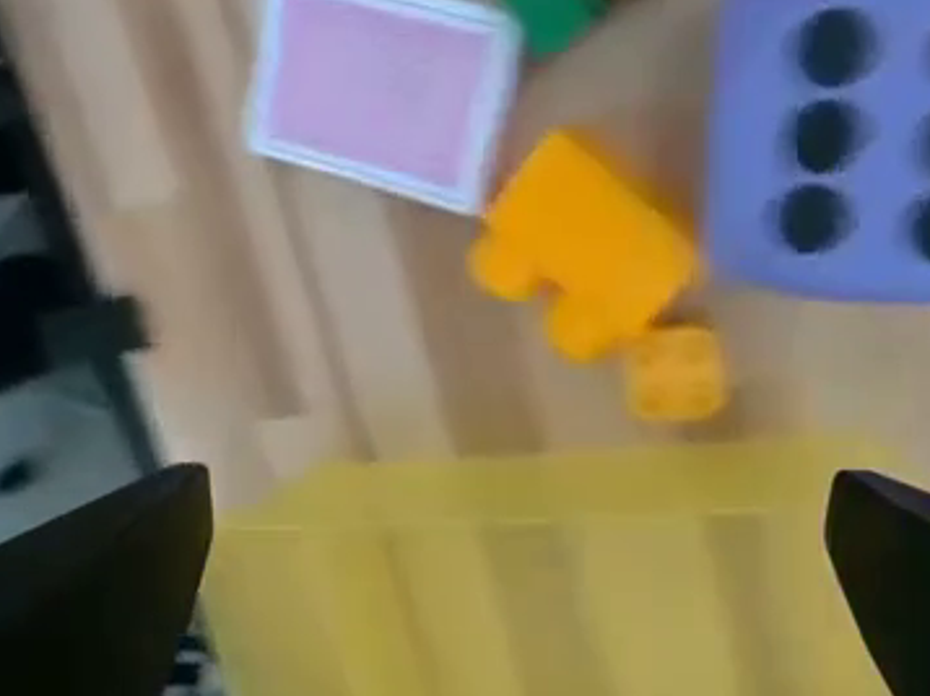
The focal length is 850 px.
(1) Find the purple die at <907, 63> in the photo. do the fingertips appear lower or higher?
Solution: The fingertips are lower in the photo.
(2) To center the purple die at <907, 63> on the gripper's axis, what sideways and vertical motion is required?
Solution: In the gripper's frame, pointing the fingers straight at the purple die at <907, 63> calls for a shift of 9.0 centimeters to the right and 5.1 centimeters up.
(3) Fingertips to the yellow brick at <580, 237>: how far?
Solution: The distance from the fingertips to the yellow brick at <580, 237> is 17.1 centimeters.
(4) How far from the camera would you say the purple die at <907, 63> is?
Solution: The purple die at <907, 63> lies at roughly 18.4 centimeters from the camera.
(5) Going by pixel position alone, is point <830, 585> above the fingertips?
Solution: No.
